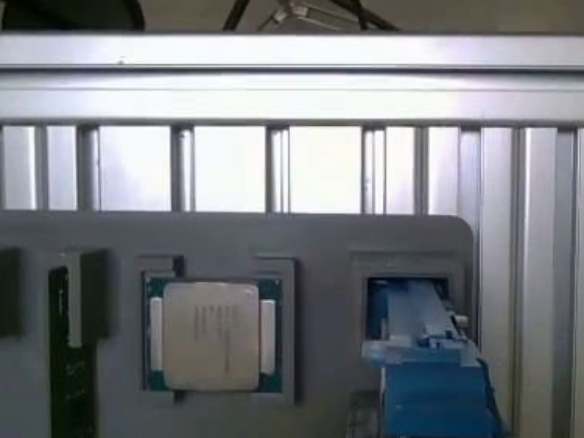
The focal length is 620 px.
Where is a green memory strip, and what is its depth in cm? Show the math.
Position in the image: (70, 365)
Edge pixels: (51, 404), (96, 403)
Size in the image = sqrt((96 - 51)^2 + (404 - 403)^2) = 45 px
True size ≈ 1.8 cm
Distance from the camera = focal length * true size / size in the image = 620 * 1.8 / 45 = 24.8 cm
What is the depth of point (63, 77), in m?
0.26
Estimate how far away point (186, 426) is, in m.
0.25
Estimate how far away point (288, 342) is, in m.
0.25
